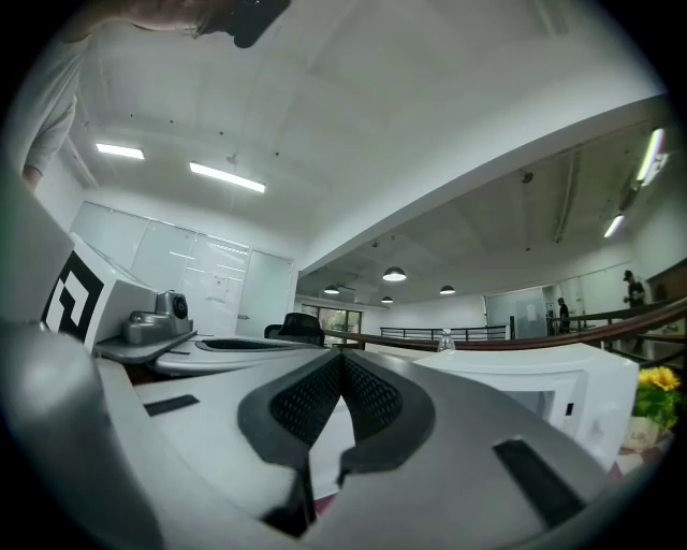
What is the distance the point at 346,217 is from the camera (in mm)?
2407

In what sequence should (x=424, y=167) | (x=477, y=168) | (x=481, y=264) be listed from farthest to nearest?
1. (x=481, y=264)
2. (x=424, y=167)
3. (x=477, y=168)

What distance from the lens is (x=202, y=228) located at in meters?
2.594

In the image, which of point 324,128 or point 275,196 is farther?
point 275,196

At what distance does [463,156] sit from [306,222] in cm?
355.7

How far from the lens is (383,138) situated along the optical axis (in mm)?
1888

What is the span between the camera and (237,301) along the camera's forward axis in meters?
2.675

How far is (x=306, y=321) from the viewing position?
1.266 metres

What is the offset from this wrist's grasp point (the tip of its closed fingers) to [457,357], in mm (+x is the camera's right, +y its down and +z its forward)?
(328, 182, 263)

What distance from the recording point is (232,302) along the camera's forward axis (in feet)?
8.584

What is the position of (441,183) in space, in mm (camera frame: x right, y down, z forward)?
(810, -750, 1115)

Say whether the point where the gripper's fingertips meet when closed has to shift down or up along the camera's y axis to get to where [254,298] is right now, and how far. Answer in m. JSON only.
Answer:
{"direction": "down", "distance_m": 0.420}

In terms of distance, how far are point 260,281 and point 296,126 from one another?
9.326 ft

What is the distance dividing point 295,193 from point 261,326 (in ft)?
9.070

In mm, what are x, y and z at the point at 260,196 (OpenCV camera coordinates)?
(-1862, -1732, 3162)

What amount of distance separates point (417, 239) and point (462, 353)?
14.316ft

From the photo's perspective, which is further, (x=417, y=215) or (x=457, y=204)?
(x=457, y=204)

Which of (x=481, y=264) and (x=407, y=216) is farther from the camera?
(x=481, y=264)

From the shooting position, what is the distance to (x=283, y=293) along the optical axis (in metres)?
3.236

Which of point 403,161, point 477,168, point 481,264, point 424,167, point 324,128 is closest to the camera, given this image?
point 477,168

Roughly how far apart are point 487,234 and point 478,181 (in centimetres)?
398.1

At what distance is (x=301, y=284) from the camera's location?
6.010 metres

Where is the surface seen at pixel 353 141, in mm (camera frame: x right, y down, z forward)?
(156, -2110, 2146)

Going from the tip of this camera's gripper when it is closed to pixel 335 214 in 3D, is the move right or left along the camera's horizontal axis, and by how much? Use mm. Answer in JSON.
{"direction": "left", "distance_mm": 143}

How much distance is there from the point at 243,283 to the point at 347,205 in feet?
7.850

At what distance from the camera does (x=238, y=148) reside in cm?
215.5

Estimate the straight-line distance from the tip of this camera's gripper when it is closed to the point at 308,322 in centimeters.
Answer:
124.9
